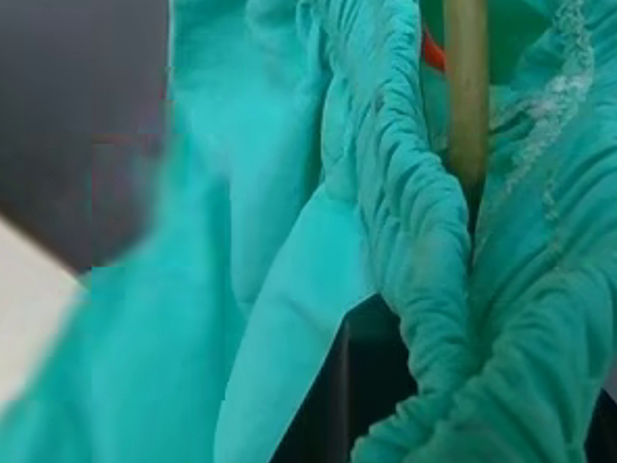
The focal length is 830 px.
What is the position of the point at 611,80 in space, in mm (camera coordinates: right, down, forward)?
(33, -17, 89)

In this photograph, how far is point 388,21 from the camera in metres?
0.092

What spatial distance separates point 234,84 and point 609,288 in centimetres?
10.6

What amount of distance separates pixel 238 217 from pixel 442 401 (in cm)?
8.5

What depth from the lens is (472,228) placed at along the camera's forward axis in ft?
0.253

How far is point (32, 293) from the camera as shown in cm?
36.3

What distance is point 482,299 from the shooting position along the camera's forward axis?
0.235 ft

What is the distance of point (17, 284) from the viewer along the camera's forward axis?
36.5cm

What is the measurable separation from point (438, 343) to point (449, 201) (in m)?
0.014

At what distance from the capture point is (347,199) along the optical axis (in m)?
0.111

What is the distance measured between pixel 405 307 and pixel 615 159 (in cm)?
2.3

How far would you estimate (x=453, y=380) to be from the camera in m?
0.065

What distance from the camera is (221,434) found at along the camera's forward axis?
4.99 inches

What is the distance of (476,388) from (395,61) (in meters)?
0.041

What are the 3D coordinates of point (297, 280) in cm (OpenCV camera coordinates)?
(-0.1, 0.7, 11.7)

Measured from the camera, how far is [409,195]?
0.251 ft

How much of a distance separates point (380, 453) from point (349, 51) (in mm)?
56

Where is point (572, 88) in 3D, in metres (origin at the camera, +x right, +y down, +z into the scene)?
(0.029, -0.016, 0.089)
